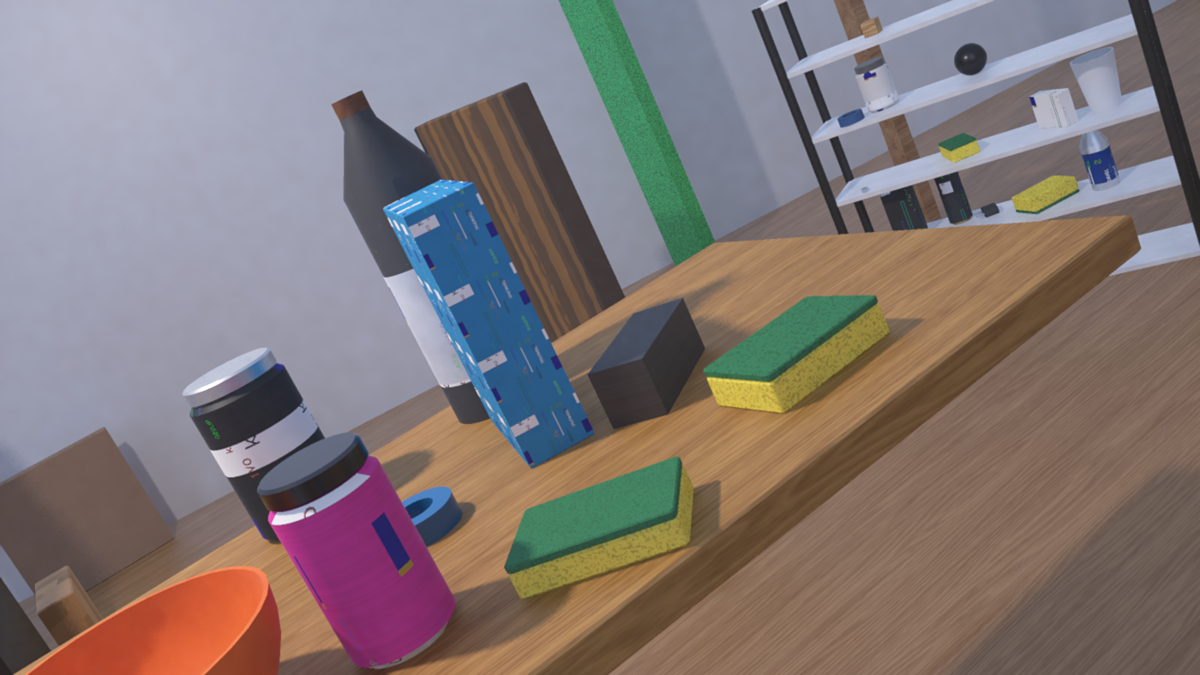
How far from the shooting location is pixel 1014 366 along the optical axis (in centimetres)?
204.1

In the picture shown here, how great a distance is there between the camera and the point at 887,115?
2279mm

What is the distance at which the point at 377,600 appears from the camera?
0.606m

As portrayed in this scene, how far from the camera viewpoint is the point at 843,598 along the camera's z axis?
1597mm

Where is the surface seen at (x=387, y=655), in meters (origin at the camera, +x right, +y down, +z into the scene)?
(-0.122, 0.184, 0.615)

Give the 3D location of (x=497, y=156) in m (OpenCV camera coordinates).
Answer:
(-0.211, -0.374, 2.198)

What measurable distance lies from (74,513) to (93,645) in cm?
293.3

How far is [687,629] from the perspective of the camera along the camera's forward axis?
1.701 metres

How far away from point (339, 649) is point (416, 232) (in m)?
0.290

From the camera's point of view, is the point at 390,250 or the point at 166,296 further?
the point at 166,296

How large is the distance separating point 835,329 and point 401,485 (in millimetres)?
402

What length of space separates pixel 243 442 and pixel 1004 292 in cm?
60.2

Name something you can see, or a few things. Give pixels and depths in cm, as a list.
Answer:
- sponge (602,528): 61.3 cm
- block (647,364): 79.3 cm

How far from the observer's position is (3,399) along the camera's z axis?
3416mm

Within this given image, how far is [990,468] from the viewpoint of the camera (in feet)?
5.743

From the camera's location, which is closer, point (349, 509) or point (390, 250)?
point (349, 509)

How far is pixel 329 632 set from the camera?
0.704 metres

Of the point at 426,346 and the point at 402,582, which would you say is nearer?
the point at 402,582
